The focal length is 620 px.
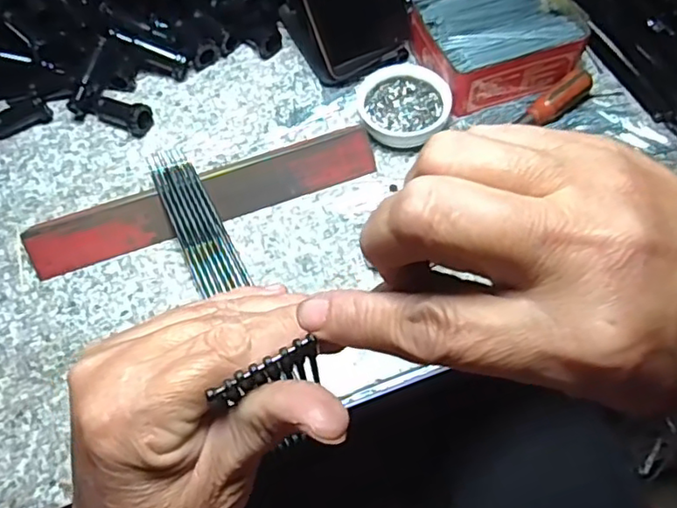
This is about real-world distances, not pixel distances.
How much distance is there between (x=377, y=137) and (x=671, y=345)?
14.55 inches

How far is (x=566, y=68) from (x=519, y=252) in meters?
0.413

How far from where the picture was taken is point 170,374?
0.181 m

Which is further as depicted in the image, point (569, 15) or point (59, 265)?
point (569, 15)

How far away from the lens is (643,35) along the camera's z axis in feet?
1.724

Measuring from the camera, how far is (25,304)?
44.1 centimetres

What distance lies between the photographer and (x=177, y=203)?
0.443 m

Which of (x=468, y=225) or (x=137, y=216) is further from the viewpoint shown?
(x=137, y=216)

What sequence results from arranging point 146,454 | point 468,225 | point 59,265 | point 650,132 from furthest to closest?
point 650,132 → point 59,265 → point 146,454 → point 468,225

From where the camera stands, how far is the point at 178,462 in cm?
18.4

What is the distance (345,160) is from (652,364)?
0.355 m

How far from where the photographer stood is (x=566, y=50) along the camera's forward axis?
19.23 inches

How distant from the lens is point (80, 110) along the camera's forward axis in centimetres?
51.9

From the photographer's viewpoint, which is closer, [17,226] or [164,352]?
[164,352]

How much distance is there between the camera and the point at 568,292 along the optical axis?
0.466ft

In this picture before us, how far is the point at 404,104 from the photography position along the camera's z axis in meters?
0.503

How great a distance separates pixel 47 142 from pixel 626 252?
1.625 ft

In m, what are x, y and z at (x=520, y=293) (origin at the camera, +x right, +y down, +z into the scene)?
(0.045, 0.010, 0.150)

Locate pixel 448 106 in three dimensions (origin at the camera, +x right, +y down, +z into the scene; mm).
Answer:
(87, -117, 488)

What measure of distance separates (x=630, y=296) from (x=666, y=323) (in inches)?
0.50

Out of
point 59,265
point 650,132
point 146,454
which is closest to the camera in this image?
point 146,454

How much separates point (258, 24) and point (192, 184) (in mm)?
178

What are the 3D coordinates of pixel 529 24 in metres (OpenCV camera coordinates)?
(0.159, -0.190, 0.509)
